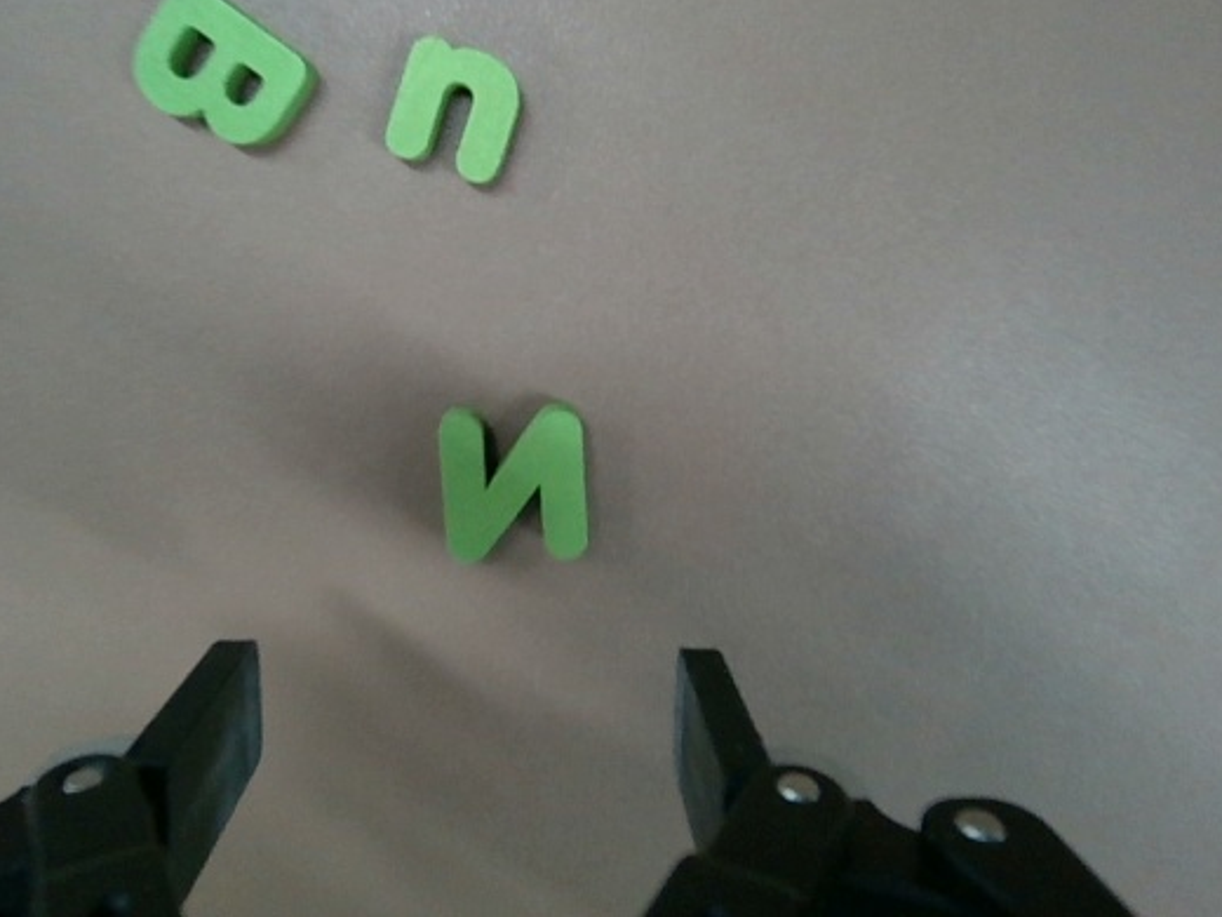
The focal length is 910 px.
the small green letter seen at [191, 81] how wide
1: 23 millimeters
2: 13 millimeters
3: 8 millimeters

1

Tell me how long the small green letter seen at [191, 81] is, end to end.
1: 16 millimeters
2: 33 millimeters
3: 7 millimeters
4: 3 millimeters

2

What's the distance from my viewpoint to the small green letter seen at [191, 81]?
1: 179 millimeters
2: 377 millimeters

1

